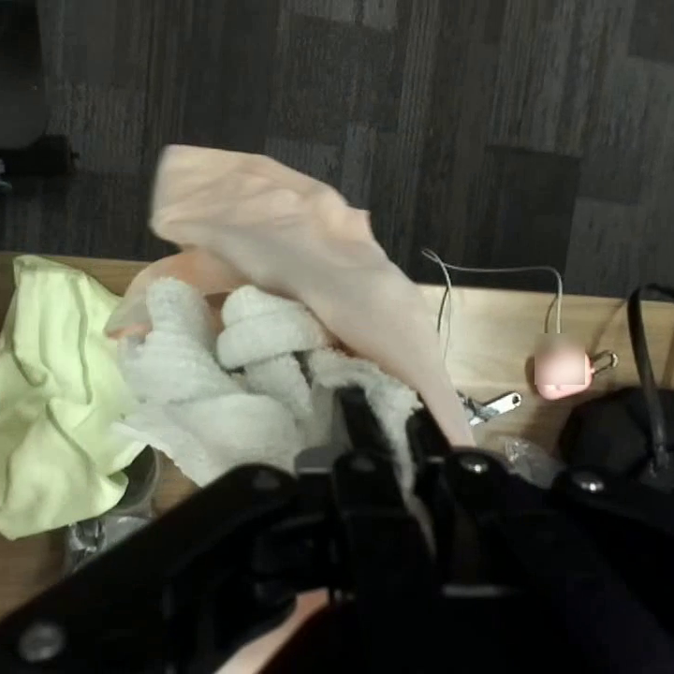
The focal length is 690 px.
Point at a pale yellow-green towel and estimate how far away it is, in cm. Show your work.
Position in the image: (46, 457)
Opposite edges: (17, 258), (61, 526)
Apparent size = √((61 − 17)² + (526 − 258)²) = 272 px
Physical size ≈ 26.1 cm
Depth = focal length × physical size ÷ apparent size = 690 × 26.1 ÷ 272 = 66.2 cm
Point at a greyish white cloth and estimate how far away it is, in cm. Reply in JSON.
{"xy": [257, 424], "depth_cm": 17.2}
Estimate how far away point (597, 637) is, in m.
0.08
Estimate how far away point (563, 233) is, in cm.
165.4
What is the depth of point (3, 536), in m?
0.71
